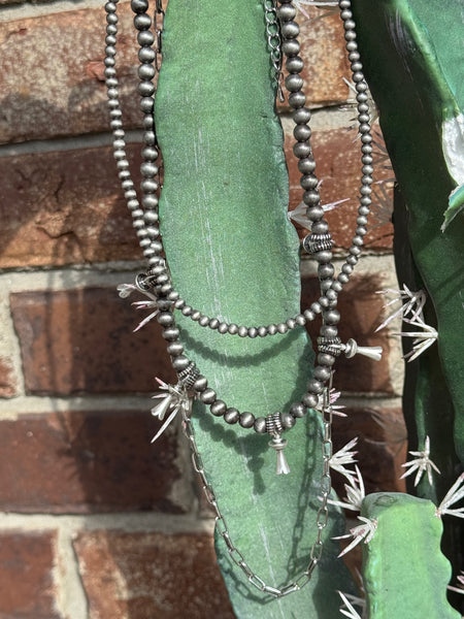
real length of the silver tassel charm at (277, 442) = 0.029 meters
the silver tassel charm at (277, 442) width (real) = 0.009 meters
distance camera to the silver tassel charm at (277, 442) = 0.544 meters
